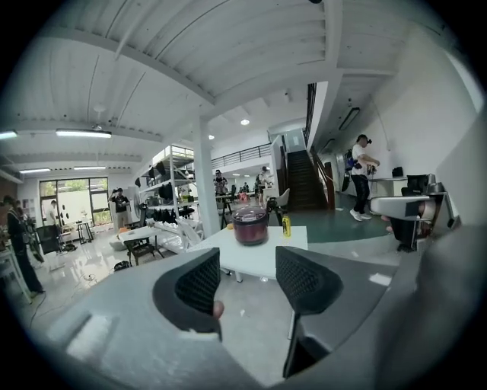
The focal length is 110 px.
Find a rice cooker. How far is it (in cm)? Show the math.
Location: (250, 227)
Edges: (233, 225), (267, 225)
Size in the image = 267 - 233 = 34 px
True size ≈ 21.9 cm
Distance = focal length * true size / size in the image = 110 * 21.9 / 34 = 70.9 cm
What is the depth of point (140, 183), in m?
2.40
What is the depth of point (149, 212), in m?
2.07
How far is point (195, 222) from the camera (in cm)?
210.9
